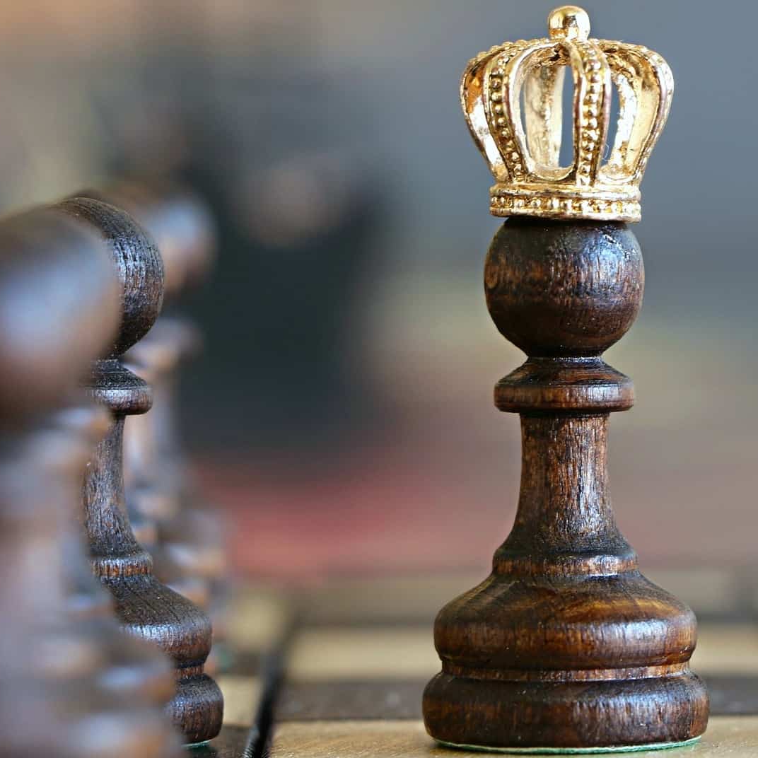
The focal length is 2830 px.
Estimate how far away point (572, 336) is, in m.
0.249
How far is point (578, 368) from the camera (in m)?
0.252
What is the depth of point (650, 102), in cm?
25.5
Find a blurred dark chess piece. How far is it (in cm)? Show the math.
Position in the image: (109, 489)
Endpoints: (102, 202), (187, 739)
Size in the image = √((187 - 102)² + (739 - 202)²) = 544 px
True size ≈ 4.6 cm
Distance = focal length · true size / size in the image = 2830 · 4.6 / 544 = 23.9 cm
